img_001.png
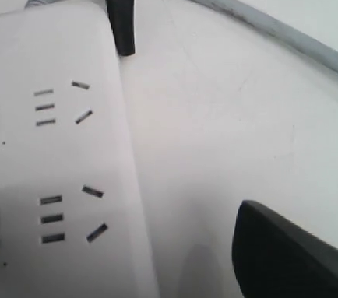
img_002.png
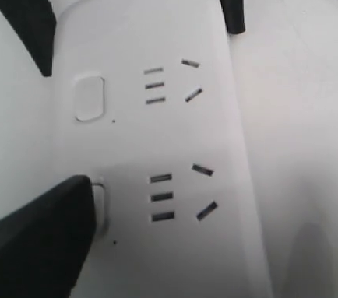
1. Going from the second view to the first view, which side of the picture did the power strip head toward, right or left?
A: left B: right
A
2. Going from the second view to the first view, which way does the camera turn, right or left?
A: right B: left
A
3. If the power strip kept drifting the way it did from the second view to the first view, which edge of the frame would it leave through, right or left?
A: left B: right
A
